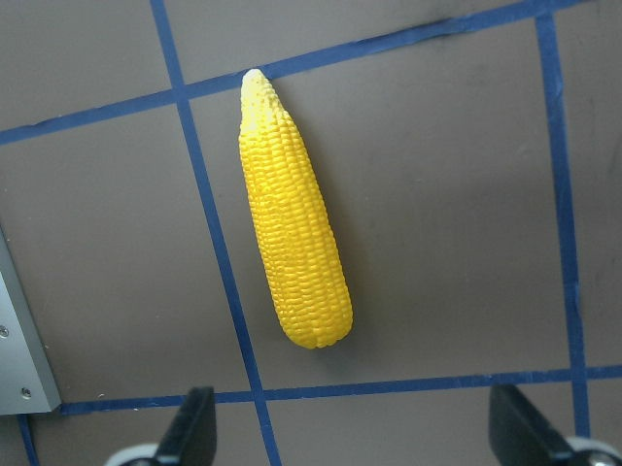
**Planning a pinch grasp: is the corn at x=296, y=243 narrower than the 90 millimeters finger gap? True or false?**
True

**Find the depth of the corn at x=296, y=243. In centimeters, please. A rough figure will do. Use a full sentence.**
Measured from the camera, the corn at x=296, y=243 is 28 centimeters away.

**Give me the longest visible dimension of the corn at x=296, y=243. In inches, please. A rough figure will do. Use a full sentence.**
The estimated length of the corn at x=296, y=243 is 7 inches.

